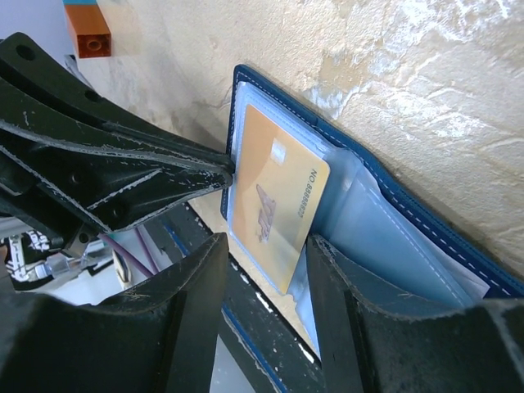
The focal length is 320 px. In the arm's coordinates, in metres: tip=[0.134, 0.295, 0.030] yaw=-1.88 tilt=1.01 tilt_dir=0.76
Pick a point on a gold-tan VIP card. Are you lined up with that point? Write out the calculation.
Gold-tan VIP card: pixel (281, 176)
Where the gripper would land, going straight down: (283, 233)
Offset right in the image ≈ 0.000 m
Offset up in the image ≈ 0.029 m
Image right, in the arm's axes = (cos(yaw), sin(yaw)) = (cos(-1.88), sin(-1.88)) = (-0.304, -0.953)
Image up, in the arm's axes = (-sin(yaw), cos(yaw)) = (0.953, -0.304)
Move = offset right × image right + offset up × image up = 0.000 × (-0.304, -0.953) + 0.029 × (0.953, -0.304) = (0.028, -0.009) m
Target = tip + move = (0.134, 0.295) + (0.028, -0.009) = (0.162, 0.286) m
Length of the move = √(0.028² + (-0.009)²) = 0.029 m
Lined up (within 0.02 m)? 0.029 ≥ 0.02, so no
